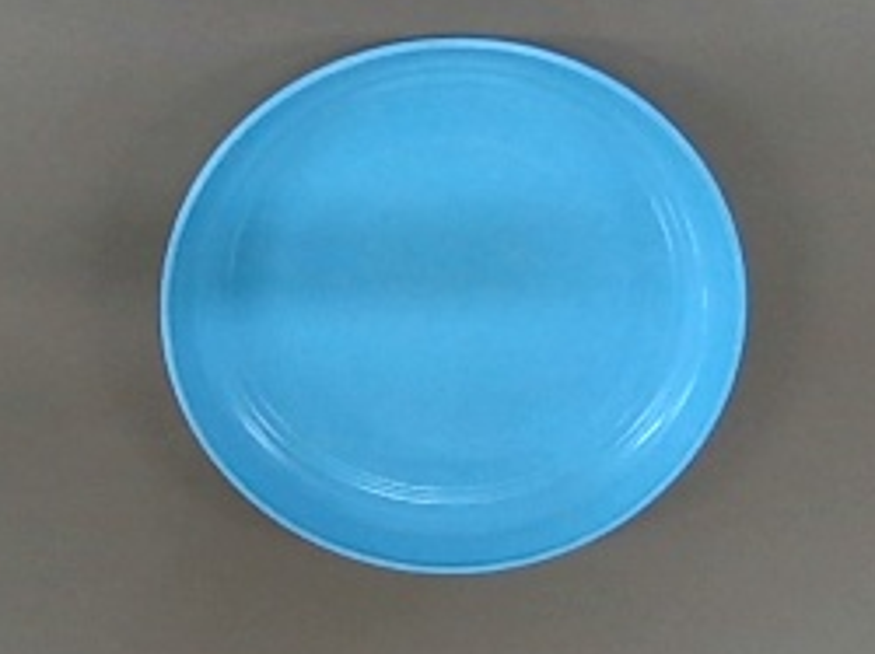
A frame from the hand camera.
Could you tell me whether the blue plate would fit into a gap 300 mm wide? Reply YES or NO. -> YES
